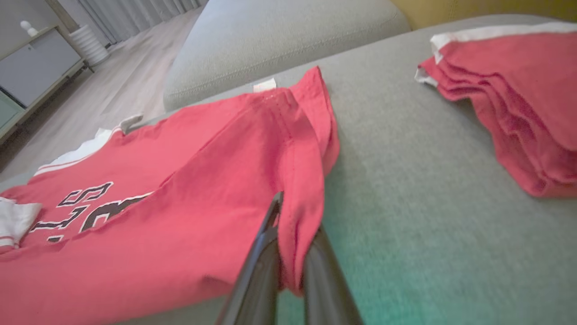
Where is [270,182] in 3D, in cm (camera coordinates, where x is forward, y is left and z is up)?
(12.5, 1.0, -0.1)

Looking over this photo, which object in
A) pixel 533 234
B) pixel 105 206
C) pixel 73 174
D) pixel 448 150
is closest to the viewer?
pixel 533 234

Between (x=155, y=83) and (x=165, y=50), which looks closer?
(x=155, y=83)

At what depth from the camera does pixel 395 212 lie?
0.434 feet

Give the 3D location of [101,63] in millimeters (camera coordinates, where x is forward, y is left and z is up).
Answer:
(2465, 2165, 1346)

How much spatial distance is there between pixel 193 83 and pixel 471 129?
475 mm

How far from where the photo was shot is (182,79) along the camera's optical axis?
1.535 ft

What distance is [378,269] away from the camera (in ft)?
0.385

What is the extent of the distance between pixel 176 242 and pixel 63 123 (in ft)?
7.299

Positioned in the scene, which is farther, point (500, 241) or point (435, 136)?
point (435, 136)

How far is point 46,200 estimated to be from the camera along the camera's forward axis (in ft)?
0.765

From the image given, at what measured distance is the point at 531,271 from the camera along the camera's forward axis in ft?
0.327

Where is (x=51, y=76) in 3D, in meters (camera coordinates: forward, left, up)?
(1.834, 2.093, 0.911)

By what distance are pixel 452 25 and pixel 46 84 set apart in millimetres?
2815

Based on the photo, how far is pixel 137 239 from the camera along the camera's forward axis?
146 mm

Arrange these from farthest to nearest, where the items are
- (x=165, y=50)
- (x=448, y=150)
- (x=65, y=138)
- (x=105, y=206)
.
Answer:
(x=165, y=50)
(x=65, y=138)
(x=105, y=206)
(x=448, y=150)

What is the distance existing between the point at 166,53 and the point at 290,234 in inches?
94.11

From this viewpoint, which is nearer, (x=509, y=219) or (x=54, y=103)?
(x=509, y=219)

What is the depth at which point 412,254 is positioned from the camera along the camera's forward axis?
0.384 ft

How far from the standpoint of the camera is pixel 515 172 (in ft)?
0.413

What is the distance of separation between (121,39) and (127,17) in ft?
1.075

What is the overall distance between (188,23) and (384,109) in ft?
9.814

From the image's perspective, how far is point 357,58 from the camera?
27.0 centimetres
